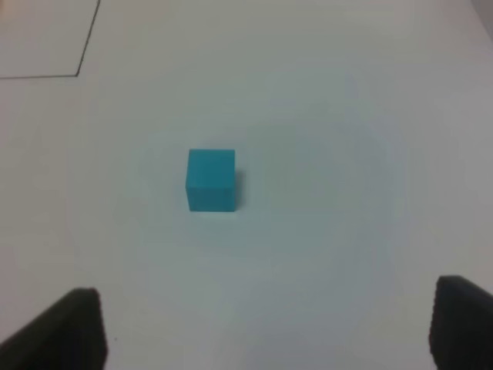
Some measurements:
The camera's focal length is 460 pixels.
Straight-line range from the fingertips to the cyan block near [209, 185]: 9.4 inches.
